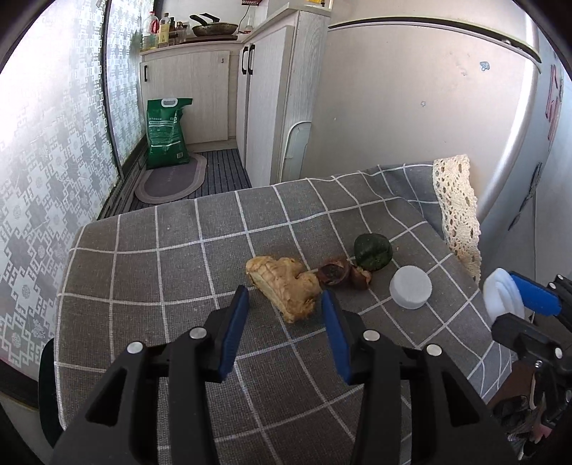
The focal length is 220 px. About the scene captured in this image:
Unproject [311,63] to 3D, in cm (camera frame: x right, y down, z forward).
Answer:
(6.1, -38.2, 36.9)

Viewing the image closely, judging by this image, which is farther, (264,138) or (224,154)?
(224,154)

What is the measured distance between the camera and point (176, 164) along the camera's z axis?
1114 mm

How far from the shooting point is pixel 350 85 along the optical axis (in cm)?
28.1

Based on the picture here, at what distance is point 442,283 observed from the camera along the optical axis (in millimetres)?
132

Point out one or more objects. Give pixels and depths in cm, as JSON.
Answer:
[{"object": "ribbed white cap", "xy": [411, 292], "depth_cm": 12.6}, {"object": "grey checked tablecloth", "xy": [160, 258], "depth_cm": 12.9}]

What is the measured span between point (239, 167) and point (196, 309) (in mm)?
1115

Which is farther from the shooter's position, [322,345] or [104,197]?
[104,197]

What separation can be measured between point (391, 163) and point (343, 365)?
256mm

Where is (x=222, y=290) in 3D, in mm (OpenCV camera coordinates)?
(-37, 32, 126)

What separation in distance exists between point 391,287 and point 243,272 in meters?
0.10

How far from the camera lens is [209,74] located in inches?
36.50

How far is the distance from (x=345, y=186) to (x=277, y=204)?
7.1 centimetres

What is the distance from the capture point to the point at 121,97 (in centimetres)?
68.6

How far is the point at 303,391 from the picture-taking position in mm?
86

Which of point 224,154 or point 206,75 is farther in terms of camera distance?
point 224,154

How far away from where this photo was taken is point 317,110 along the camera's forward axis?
40.6 centimetres

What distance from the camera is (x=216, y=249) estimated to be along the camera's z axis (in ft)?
0.47
